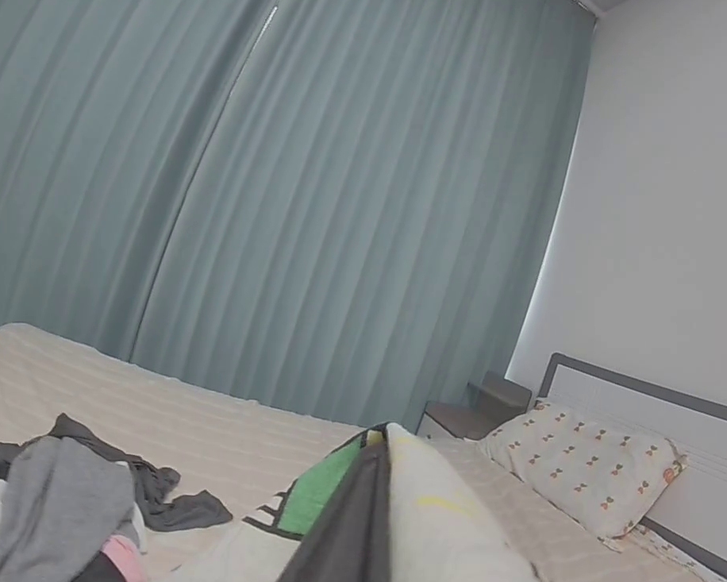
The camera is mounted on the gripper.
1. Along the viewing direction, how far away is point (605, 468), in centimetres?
112.9 centimetres
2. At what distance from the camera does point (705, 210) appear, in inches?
46.6 inches
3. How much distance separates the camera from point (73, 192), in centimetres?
131.6 centimetres
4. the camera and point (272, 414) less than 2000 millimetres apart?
yes
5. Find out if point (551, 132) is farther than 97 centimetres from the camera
yes
